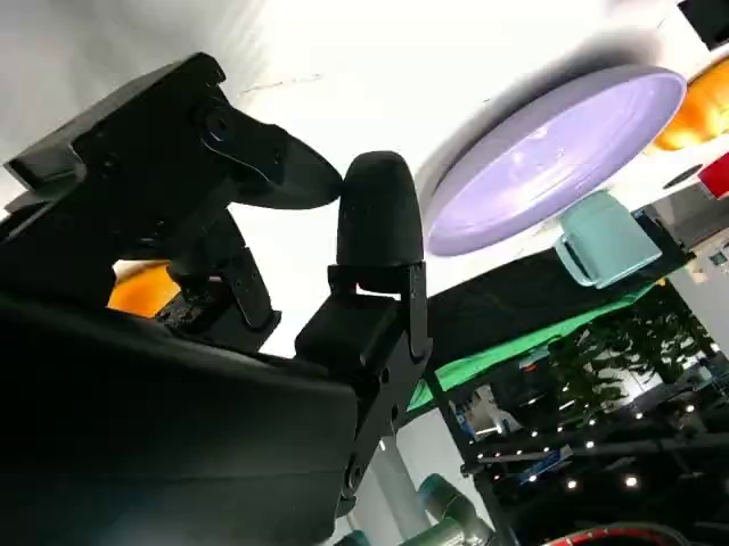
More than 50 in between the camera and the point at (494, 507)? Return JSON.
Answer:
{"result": false}
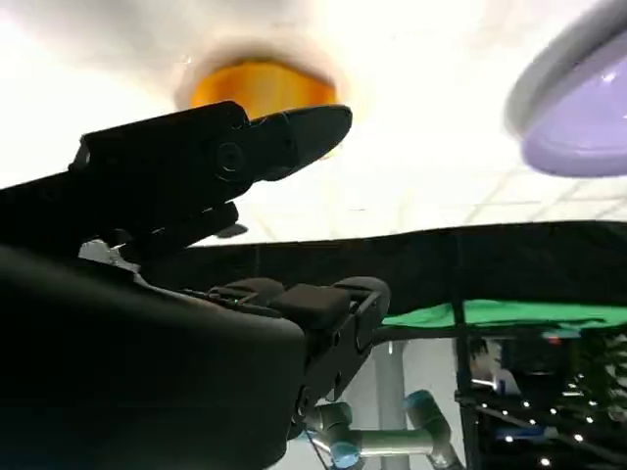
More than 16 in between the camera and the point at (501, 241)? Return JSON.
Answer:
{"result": true}
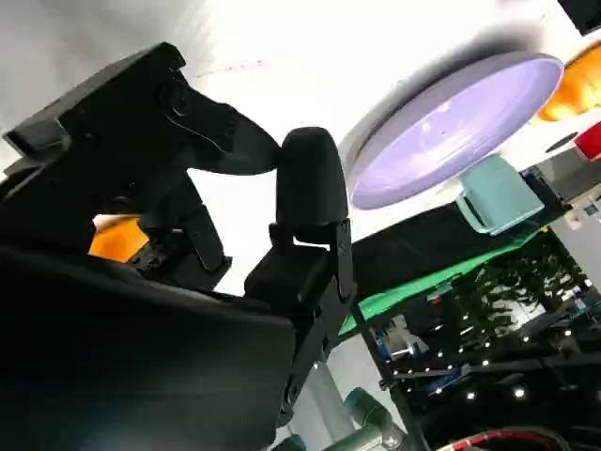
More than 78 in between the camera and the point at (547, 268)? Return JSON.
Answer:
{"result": true}
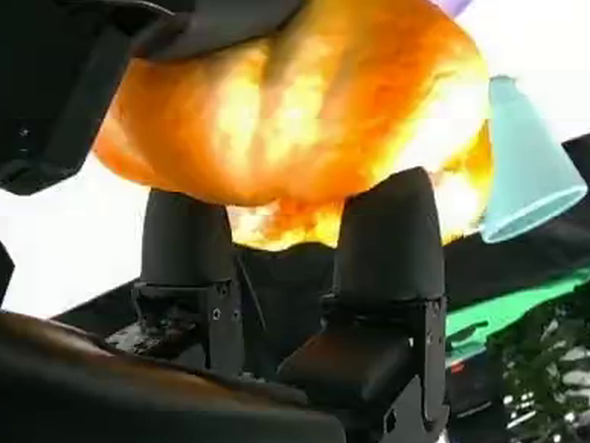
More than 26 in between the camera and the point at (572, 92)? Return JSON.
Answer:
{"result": false}
